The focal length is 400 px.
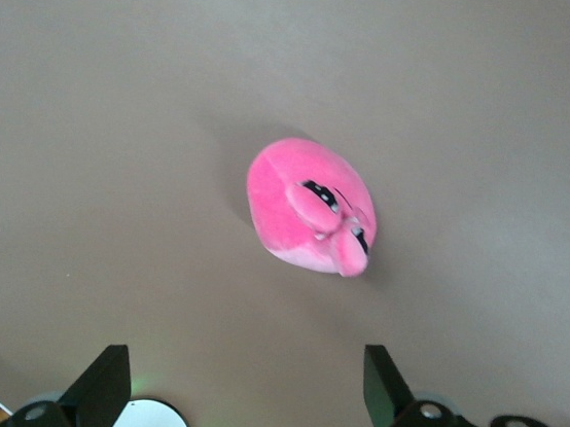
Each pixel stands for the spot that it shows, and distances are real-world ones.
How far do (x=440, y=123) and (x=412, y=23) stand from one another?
5.28 inches

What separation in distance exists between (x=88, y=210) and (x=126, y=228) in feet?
0.219

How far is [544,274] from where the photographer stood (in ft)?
1.842

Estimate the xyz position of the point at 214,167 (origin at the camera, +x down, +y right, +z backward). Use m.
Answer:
(-0.068, -0.104, -0.583)

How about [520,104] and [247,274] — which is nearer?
[520,104]

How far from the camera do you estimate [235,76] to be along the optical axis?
1.817ft

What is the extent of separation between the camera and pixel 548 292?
1.855ft

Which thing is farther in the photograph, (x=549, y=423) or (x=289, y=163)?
(x=549, y=423)

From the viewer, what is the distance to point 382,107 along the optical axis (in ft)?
1.776

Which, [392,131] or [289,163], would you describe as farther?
[392,131]

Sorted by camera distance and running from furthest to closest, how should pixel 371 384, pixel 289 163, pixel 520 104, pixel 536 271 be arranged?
pixel 536 271 → pixel 520 104 → pixel 289 163 → pixel 371 384

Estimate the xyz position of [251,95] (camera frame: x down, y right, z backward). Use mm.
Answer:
(-165, -47, -556)

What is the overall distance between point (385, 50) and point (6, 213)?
25.01 inches

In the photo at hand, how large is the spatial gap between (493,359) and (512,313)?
0.254 ft

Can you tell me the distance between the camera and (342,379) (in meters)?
0.628

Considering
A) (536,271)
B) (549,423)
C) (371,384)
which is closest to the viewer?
(371,384)

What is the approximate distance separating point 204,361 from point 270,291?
17.1 cm

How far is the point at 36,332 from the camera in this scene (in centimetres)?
67.7

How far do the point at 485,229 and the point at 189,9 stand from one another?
0.507 meters

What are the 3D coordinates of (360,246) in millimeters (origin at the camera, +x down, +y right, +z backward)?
(34, 77, -413)

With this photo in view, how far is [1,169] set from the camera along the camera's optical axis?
0.620 metres

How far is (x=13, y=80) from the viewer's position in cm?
58.8

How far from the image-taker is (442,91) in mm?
529
